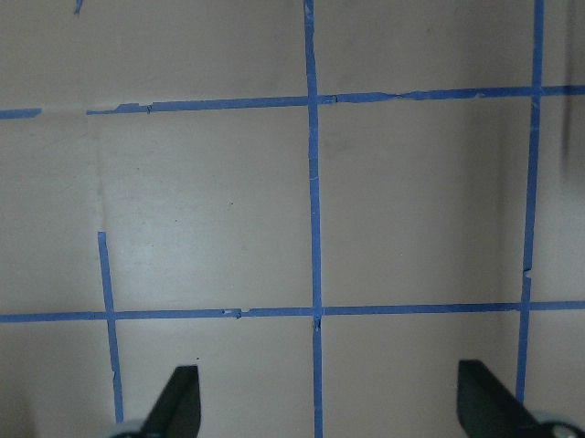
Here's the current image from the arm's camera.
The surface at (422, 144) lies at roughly 46.1 cm from the camera.
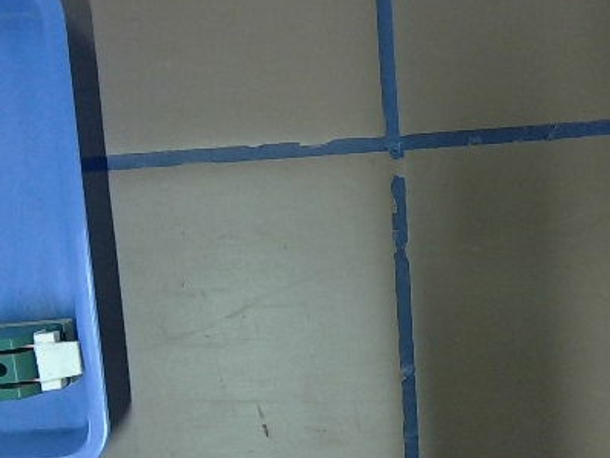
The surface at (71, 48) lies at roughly 48.6 cm from the camera.
